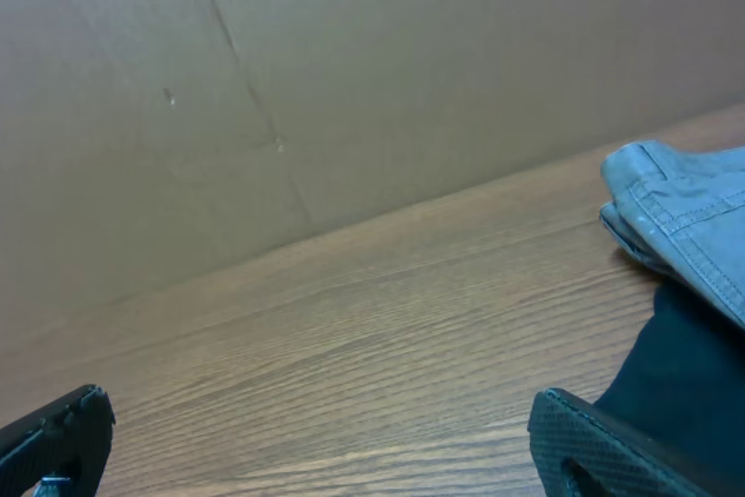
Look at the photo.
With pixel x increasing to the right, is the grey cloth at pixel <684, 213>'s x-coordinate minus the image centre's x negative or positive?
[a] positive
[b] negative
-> [a]
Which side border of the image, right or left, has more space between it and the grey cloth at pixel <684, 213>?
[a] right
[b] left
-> [b]
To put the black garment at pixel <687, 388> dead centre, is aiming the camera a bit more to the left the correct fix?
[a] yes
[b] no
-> [b]
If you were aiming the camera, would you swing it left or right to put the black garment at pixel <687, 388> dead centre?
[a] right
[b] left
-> [a]
